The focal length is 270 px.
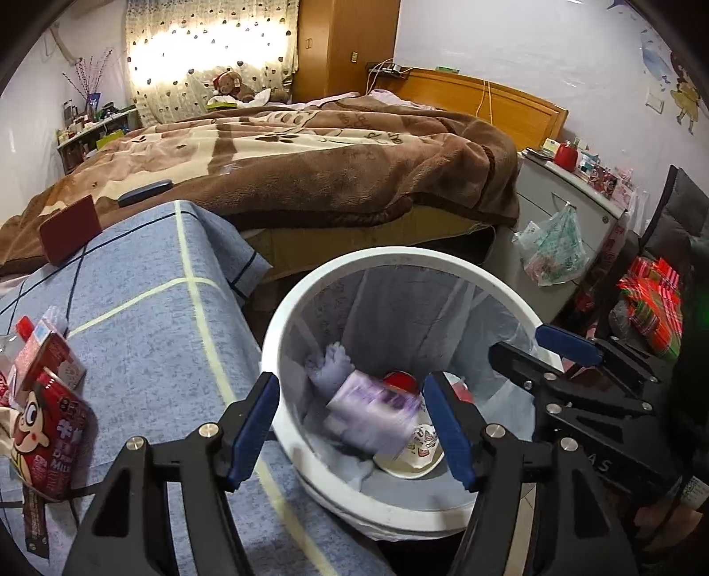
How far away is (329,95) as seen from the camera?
4.915 feet

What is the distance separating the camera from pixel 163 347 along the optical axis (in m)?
0.164

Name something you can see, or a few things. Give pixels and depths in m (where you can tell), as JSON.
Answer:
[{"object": "white bin", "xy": [496, 277]}, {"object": "red box", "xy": [71, 228]}, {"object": "blurred purple packet", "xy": [377, 412], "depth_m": 0.201}, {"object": "brown blanket", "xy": [310, 164], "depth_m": 0.526}, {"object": "blue-clothed table", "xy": [146, 337], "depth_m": 0.167}]

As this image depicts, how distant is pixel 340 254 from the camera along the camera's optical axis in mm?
639

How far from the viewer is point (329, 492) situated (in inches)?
4.54

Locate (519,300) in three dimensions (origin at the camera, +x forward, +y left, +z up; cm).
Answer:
(22.6, -16.1, 0.5)

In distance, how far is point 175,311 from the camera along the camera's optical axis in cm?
18.6

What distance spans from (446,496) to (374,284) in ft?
0.654

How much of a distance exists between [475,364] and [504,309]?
0.078 m

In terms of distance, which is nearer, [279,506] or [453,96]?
[279,506]

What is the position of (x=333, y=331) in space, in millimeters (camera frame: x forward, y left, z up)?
(278, 17, -26)

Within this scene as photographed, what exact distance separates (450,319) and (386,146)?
56.8 centimetres

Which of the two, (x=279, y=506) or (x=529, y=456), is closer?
(x=529, y=456)

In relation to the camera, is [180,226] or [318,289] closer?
[318,289]

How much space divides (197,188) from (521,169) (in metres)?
0.946

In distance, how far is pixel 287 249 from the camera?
0.564 meters

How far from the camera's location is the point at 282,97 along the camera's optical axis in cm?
176.5

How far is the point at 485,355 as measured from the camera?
268 mm
